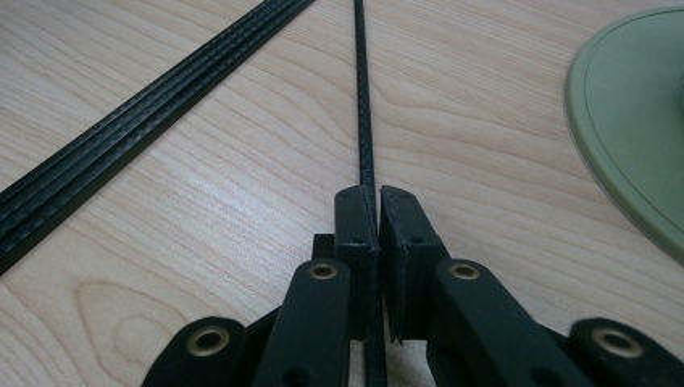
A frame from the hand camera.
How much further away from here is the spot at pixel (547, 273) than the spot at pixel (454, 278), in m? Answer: 0.041 metres.
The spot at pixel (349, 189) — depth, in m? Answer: 0.108 metres.
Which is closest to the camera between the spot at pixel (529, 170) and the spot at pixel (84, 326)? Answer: The spot at pixel (84, 326).
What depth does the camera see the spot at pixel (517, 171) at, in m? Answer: 0.126 metres.
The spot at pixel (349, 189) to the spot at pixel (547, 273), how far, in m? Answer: 0.066 metres.
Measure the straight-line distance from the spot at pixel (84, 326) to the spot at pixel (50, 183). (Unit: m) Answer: 0.055 metres.
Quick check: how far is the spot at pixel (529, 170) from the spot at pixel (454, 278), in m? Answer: 0.080 metres.
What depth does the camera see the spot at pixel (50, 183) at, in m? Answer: 0.122 metres.
